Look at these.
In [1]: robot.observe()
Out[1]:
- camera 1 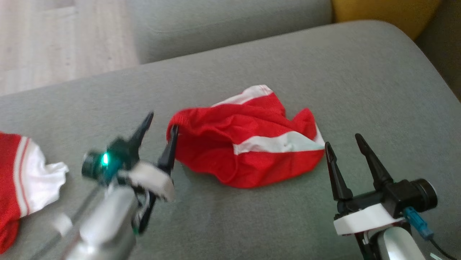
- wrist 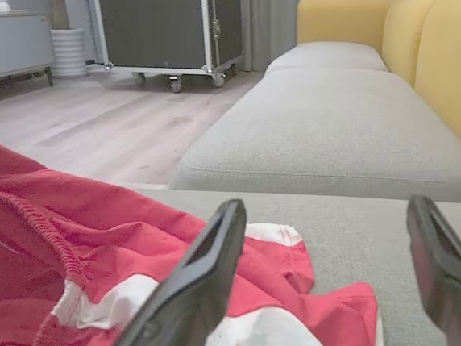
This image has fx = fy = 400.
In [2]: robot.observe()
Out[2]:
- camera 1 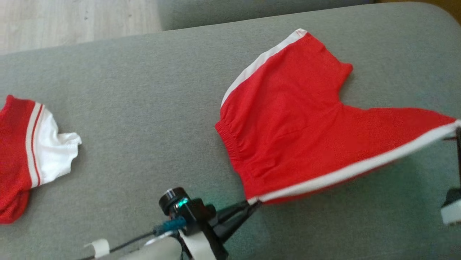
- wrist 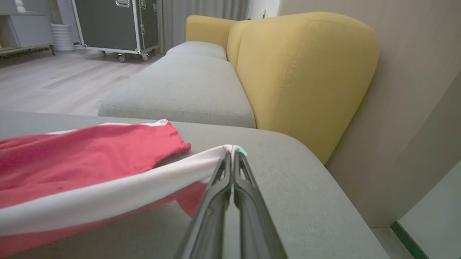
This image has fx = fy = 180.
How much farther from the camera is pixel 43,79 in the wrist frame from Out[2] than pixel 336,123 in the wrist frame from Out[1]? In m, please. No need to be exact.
0.78 m
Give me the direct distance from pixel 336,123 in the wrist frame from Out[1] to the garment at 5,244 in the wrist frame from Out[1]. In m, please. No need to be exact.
about 0.62 m
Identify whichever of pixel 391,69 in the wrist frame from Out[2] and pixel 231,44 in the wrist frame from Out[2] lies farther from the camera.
pixel 231,44 in the wrist frame from Out[2]
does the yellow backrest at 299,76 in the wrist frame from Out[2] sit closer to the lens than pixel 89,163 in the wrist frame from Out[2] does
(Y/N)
N
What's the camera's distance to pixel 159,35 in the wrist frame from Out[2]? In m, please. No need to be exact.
about 3.07 m
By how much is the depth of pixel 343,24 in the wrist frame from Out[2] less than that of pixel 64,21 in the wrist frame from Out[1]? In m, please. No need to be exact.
2.96 m
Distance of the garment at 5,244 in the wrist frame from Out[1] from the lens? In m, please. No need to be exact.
about 0.29 m
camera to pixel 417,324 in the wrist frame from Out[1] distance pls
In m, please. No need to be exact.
about 0.26 m
